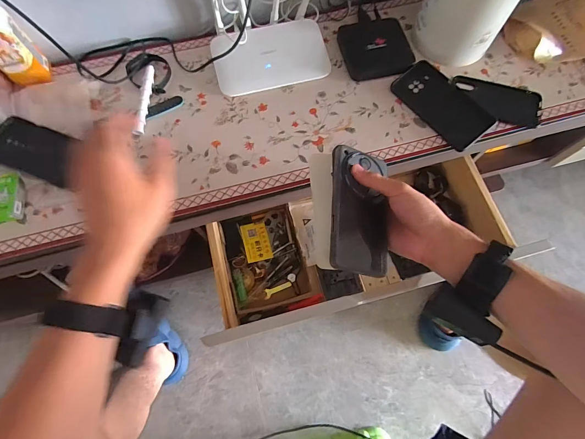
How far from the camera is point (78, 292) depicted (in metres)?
0.271

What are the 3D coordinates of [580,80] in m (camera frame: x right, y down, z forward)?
(0.520, -0.251, 0.564)

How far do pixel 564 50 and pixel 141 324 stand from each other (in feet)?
2.639

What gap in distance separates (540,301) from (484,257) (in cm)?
6.1

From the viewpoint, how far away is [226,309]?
55.5cm

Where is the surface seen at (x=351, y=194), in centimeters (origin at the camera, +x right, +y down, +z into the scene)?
(7.4, -3.1, 39.0)

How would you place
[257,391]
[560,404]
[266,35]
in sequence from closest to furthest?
[560,404] < [266,35] < [257,391]

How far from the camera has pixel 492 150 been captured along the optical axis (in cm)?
77.9

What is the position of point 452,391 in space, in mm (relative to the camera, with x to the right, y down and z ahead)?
(393, 424, 767)

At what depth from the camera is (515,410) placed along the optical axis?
36.0 centimetres

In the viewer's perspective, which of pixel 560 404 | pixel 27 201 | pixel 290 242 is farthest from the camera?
pixel 290 242

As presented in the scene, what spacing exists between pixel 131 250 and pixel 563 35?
2.641 ft

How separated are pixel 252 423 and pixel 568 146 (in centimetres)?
104.0

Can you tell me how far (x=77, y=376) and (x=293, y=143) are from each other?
0.399 meters

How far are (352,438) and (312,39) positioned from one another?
2.739 ft

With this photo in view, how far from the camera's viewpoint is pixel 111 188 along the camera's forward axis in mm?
291

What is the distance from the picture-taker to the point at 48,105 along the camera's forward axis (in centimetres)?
49.1

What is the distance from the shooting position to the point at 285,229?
0.693 meters

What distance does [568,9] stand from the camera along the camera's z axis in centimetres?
56.4

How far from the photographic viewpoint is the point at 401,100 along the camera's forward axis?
1.775 ft

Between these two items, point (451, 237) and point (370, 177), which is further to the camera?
point (370, 177)

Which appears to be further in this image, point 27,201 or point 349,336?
point 349,336

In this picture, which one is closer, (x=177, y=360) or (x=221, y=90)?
(x=221, y=90)
